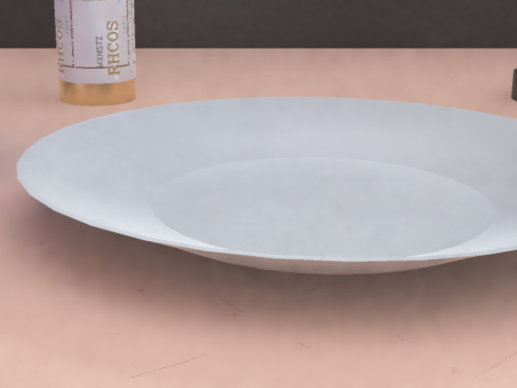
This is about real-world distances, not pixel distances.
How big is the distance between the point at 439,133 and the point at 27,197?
21.1 cm

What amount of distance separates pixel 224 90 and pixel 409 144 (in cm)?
22.2

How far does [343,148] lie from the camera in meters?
0.49

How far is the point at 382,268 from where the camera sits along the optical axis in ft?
1.06

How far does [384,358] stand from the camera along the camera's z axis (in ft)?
0.91

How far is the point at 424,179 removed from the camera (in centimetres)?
44.5

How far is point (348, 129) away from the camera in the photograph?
50.3 centimetres

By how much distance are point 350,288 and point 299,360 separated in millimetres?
58

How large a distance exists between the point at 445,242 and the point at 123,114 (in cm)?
19.5

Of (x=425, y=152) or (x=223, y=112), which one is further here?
(x=223, y=112)

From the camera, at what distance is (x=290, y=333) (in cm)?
29.2

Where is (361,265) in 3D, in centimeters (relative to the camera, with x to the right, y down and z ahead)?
(3.3, 2.3, 30.4)

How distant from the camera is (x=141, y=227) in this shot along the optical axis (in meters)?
0.36

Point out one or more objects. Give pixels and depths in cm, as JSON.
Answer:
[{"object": "plate", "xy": [291, 181], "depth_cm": 43.9}]

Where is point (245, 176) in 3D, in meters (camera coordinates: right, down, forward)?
(-0.006, -0.008, 0.446)

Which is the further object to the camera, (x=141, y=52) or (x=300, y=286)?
(x=141, y=52)

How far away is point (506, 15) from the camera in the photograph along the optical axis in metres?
0.89

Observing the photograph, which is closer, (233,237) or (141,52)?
(233,237)
